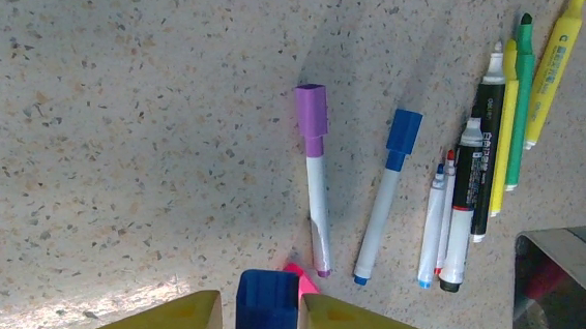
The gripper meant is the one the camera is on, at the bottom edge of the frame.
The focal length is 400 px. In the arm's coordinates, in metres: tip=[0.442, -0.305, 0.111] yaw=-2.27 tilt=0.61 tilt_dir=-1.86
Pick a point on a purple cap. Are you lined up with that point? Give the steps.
Purple cap: at (311, 111)
Spot straight below the gripper: (260, 313)
Error right in the picture ≈ 0.078 m
Error up in the picture ≈ 0.034 m
Picture right, in the arm's axes = (cos(yaw), sin(yaw)) = (cos(-2.27), sin(-2.27)) = (-0.644, -0.765)
Picture up, in the arm's axes = (-sin(yaw), cos(yaw)) = (0.765, -0.644)
Move = error right * picture right + error up * picture up = 0.078 * (-0.644, -0.765) + 0.034 * (0.765, -0.644) = (-0.024, -0.082) m
Target = tip + move = (0.442, -0.305) + (-0.024, -0.082) = (0.418, -0.387) m
Length of the move = sqrt((-0.024)^2 + (-0.082)^2) = 0.085 m
Lined up (within 0.02 m)? 0.085 >= 0.02, so no
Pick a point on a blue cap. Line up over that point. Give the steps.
Blue cap: at (404, 130)
Spot straight below the gripper: (260, 313)
Error right in the picture ≈ 0.146 m
Error up in the picture ≈ 0.019 m
Picture right, in the arm's axes = (cos(yaw), sin(yaw)) = (cos(-2.27), sin(-2.27)) = (-0.644, -0.765)
Picture up, in the arm's axes = (-sin(yaw), cos(yaw)) = (0.765, -0.644)
Move = error right * picture right + error up * picture up = 0.146 * (-0.644, -0.765) + 0.019 * (0.765, -0.644) = (-0.079, -0.124) m
Target = tip + move = (0.442, -0.305) + (-0.079, -0.124) = (0.363, -0.429) m
Length of the move = sqrt((-0.079)^2 + (-0.124)^2) = 0.147 m
Lined up before moving (within 0.02 m)? 0.147 >= 0.02, so no
